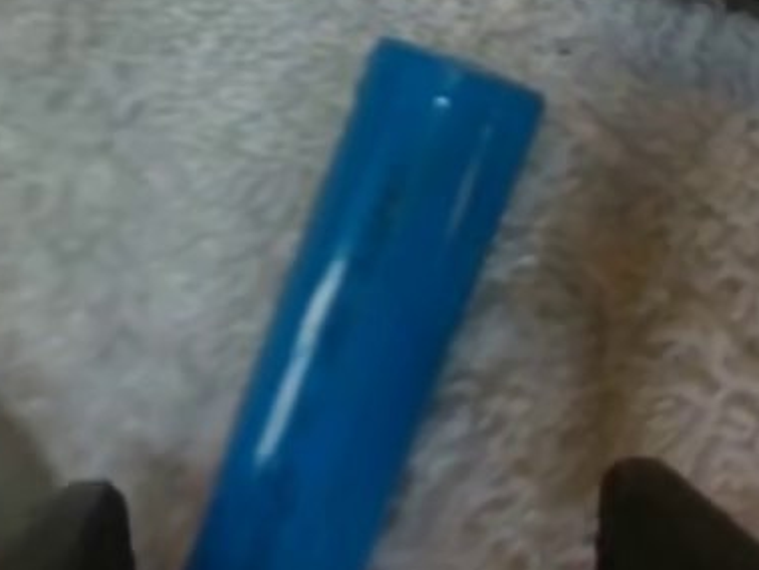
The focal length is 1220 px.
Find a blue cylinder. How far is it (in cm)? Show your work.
Location: (434, 145)
Endpoints: (269, 334), (431, 395)
Size in pixels = sqrt((431 - 269)^2 + (395 - 334)^2) = 173 px
Physical size: about 1.7 cm
Distance = focal length * physical size / size in pixels = 1220 * 1.7 / 173 = 12.0 cm
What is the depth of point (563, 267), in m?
0.128
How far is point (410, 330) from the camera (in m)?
0.118
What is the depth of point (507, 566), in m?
0.131
